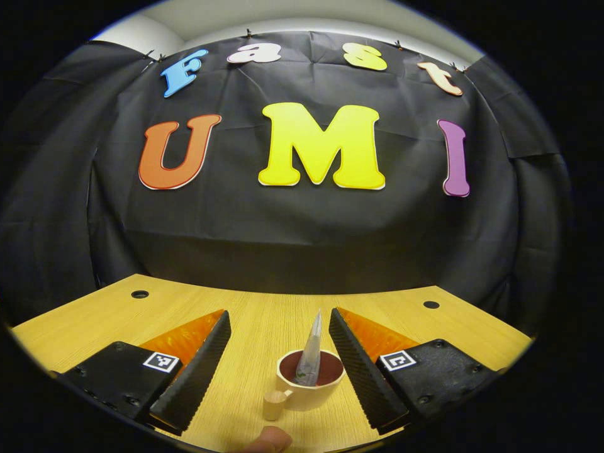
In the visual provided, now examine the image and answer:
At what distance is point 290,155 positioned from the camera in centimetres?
49.4

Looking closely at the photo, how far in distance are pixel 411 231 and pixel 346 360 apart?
531mm

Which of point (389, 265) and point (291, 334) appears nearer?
point (291, 334)

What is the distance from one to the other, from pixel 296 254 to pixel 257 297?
0.17 metres

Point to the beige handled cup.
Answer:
[309, 390]

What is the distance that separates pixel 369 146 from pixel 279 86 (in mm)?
359

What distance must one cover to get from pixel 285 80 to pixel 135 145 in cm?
57.9

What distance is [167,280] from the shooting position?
1.682 feet

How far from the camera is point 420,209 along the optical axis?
524 mm

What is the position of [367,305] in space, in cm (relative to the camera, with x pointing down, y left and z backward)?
(22.9, -17.6, -46.8)

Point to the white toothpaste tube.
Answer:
(312, 352)

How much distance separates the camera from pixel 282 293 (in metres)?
0.53

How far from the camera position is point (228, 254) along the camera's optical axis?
0.50 m

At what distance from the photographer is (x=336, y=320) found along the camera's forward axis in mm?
130

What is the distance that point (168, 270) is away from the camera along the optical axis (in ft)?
1.66

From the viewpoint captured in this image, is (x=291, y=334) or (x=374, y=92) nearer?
(x=291, y=334)

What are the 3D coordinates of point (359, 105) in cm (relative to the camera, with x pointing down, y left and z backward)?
(-43.1, -19.2, -50.8)

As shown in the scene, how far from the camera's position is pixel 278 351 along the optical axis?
0.912ft
